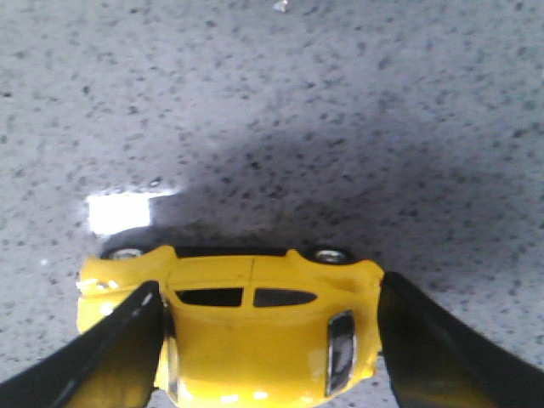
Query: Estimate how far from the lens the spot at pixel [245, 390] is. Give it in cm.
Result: 10.1 centimetres from the camera.
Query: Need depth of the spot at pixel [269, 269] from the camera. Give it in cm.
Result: Roughly 12.1 centimetres from the viewpoint.
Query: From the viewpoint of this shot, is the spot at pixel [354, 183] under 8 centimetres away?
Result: No.
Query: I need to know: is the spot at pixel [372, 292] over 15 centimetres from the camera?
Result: No.
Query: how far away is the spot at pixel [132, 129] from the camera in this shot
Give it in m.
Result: I'd say 0.142 metres.
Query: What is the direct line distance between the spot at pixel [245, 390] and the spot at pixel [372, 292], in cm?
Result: Roughly 4.3 centimetres in a straight line.
